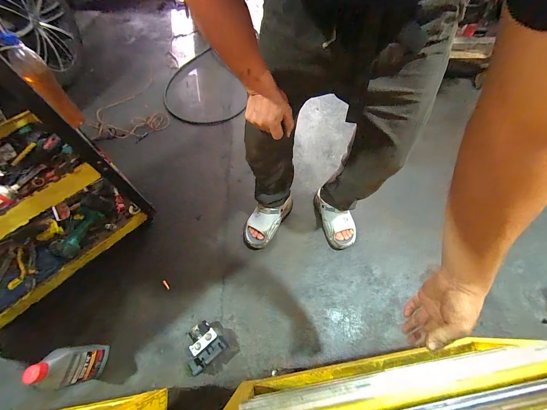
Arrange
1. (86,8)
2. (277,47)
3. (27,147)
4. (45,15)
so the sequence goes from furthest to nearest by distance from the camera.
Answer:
(86,8) → (45,15) → (27,147) → (277,47)

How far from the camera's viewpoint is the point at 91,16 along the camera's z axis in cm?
175.5

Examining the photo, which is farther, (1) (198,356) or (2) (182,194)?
(2) (182,194)

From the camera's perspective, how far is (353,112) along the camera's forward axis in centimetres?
54.8

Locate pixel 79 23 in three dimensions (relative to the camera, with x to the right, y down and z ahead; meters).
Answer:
(-1.384, -1.301, 1.656)

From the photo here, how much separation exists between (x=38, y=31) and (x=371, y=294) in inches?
87.77

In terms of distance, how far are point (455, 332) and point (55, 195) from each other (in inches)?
37.06

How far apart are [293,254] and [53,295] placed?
3.010 feet

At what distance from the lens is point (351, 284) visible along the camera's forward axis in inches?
35.94

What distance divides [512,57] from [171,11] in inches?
105.36

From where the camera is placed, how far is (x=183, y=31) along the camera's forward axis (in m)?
1.94

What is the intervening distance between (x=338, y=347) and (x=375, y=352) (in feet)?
0.41

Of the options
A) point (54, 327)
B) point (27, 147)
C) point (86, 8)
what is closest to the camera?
point (27, 147)

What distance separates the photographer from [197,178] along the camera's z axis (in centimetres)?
121.0

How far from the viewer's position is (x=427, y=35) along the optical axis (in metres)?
0.43

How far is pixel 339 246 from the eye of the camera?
947 mm

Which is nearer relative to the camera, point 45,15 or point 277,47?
point 277,47

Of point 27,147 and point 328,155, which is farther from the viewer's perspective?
point 328,155

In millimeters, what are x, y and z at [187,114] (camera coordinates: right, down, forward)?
(-528, -556, 1420)

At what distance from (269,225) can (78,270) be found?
778 mm

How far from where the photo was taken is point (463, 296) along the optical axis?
0.37m

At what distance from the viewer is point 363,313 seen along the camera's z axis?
2.826ft

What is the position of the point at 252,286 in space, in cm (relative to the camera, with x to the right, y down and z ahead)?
(-8.6, 32.9, 93.6)
